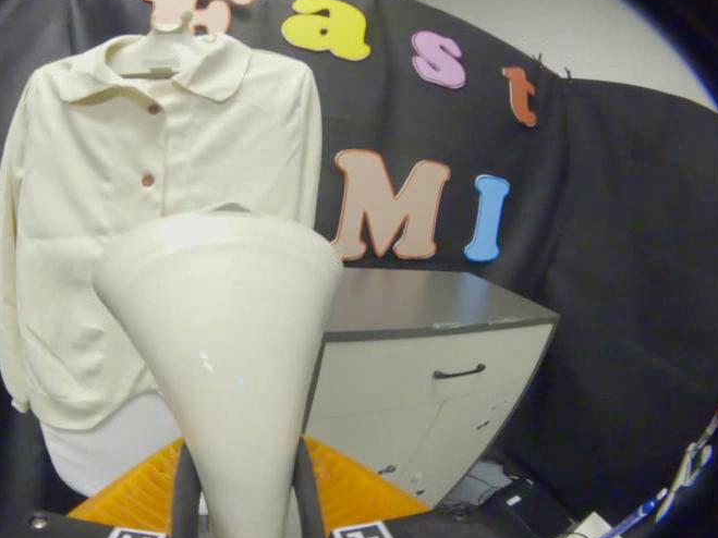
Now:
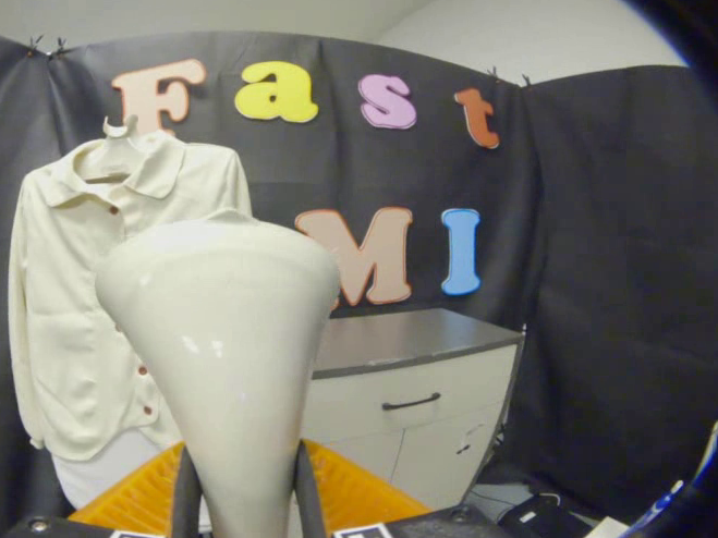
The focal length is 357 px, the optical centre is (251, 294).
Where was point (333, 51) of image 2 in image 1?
[389, 1]
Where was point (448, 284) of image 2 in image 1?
[470, 249]
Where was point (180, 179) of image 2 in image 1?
[245, 83]
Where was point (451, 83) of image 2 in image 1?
[500, 57]
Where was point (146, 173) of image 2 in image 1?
[203, 71]
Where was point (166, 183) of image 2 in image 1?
[228, 85]
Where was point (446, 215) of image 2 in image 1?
[479, 179]
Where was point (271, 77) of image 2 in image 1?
[324, 12]
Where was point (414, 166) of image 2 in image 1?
[457, 126]
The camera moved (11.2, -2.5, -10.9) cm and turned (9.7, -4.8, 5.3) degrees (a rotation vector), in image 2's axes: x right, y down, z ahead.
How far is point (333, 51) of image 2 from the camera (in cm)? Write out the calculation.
In image 1: (389, 1)
Lens distortion: too large to triangulate
Estimated depth ≈ 83.5 cm
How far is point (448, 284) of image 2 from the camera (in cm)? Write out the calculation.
In image 1: (470, 249)
Lens distortion: too large to triangulate
Estimated depth ≈ 99.2 cm
